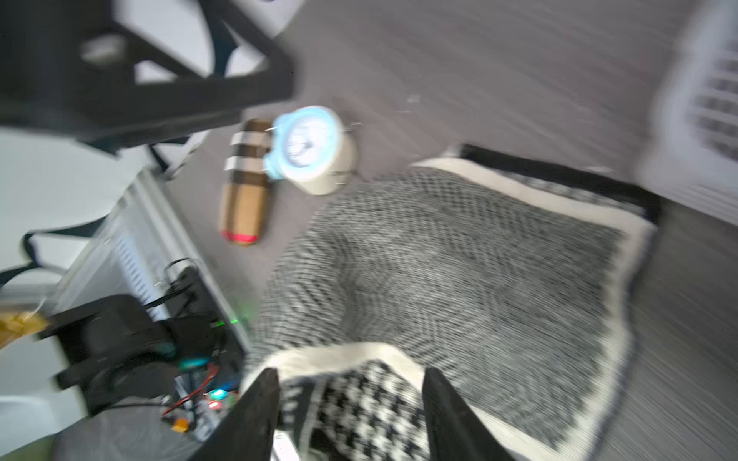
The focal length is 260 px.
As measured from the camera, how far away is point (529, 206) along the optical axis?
0.245 m

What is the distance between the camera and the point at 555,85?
25.3cm

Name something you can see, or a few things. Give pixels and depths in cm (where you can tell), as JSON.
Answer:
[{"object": "scarf", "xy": [459, 255], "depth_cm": 24.8}, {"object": "basket", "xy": [703, 100]}]

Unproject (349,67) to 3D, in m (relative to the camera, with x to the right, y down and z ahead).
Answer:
(-0.014, -0.202, 0.342)

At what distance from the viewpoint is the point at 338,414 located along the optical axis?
23.1 cm

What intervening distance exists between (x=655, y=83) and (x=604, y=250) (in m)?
0.145

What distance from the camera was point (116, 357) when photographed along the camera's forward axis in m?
0.215

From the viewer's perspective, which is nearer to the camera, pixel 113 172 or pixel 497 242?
pixel 497 242

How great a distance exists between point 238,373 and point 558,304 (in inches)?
13.82

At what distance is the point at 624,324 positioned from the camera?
0.684ft

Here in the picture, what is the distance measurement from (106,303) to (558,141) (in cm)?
44.6

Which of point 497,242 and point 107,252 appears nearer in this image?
point 497,242

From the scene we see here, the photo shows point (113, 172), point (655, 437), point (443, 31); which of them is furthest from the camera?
point (113, 172)

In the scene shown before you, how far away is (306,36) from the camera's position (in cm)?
37.8

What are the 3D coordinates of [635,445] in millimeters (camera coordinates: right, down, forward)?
(210, 152, 197)

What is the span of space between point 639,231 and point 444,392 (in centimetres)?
25.3

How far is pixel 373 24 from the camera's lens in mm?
339

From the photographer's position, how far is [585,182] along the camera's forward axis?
0.762 ft
